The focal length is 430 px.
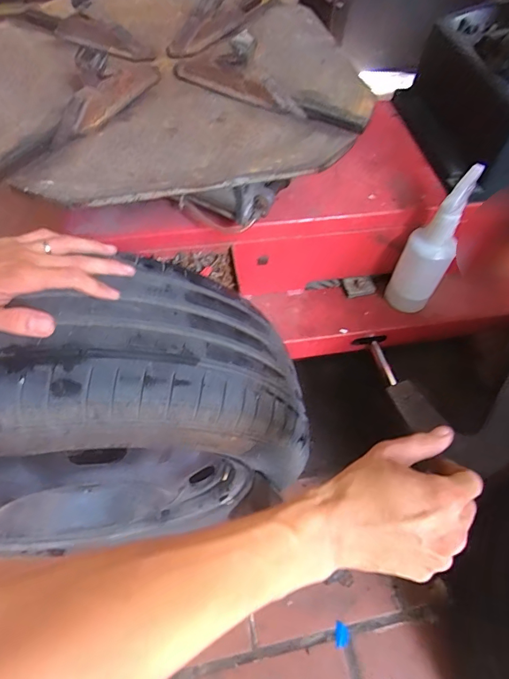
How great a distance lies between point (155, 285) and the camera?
0.482 metres

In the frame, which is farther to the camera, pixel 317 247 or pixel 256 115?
pixel 317 247

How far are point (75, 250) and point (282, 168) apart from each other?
273 millimetres

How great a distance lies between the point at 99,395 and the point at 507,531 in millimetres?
896

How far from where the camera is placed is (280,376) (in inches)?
22.56

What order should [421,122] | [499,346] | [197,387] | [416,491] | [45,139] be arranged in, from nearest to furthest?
[416,491]
[197,387]
[45,139]
[421,122]
[499,346]

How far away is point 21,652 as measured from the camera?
0.609 ft

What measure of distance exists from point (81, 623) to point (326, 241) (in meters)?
0.706

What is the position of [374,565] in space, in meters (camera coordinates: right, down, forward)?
(0.093, 0.175, 0.329)

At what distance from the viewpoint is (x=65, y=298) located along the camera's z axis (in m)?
0.431

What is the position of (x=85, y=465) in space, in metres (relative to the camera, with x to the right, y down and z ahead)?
(-0.211, 0.157, 0.531)

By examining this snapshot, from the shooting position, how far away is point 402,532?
0.315 meters

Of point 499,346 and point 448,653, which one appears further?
point 499,346

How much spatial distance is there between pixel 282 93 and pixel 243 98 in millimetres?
58

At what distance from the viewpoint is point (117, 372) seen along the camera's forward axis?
406mm

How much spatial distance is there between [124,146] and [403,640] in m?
1.006

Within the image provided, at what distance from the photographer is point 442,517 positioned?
309 mm

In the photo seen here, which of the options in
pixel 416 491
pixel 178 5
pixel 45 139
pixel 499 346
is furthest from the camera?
pixel 499 346

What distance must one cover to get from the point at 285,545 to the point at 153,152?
47.6cm

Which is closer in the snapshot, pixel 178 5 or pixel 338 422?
pixel 178 5

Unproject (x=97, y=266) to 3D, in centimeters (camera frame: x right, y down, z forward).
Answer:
(-16.7, -7.8, 45.2)

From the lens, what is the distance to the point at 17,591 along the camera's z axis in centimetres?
21.2

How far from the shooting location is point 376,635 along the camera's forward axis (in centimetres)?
84.9
